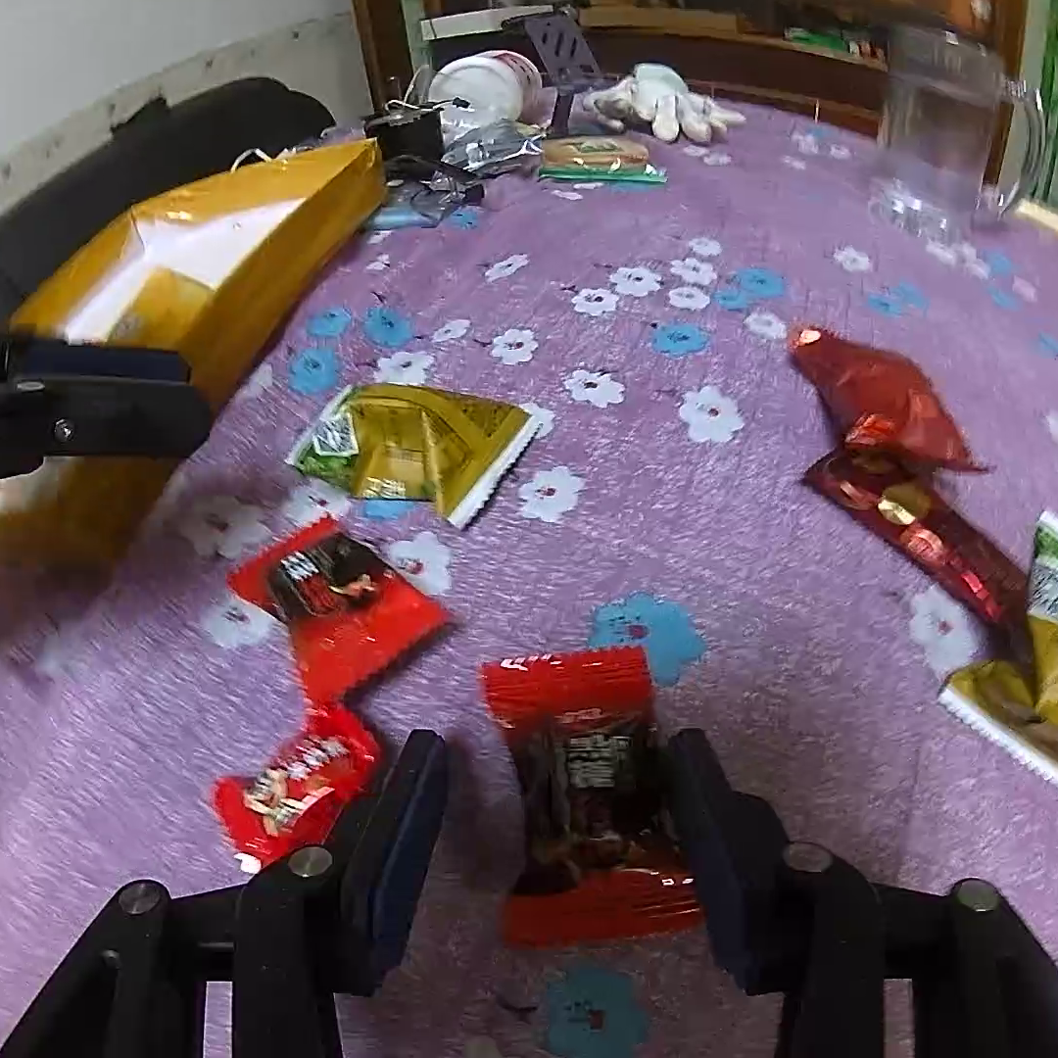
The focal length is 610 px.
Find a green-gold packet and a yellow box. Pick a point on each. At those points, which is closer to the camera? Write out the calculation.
Green-gold packet: at (422, 446), depth ≈ 16.7 cm
Yellow box: at (216, 260), depth ≈ 30.6 cm
Depths: 16.7 < 30.6
Closer: green-gold packet
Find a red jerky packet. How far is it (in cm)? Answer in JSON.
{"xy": [589, 789], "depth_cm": 11.2}
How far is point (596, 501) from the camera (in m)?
0.171
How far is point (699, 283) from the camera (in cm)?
24.1
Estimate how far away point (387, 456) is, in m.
0.169
